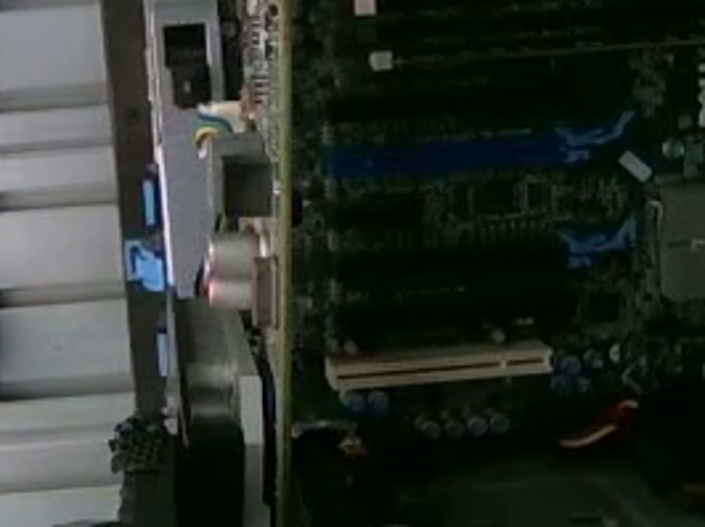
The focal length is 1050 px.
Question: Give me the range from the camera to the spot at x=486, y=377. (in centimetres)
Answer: ~43.4 cm.

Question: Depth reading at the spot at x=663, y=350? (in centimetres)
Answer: ~44.9 cm.

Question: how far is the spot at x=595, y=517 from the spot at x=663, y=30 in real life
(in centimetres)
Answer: ~18.2 cm.

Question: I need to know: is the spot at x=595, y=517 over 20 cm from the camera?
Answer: Yes.

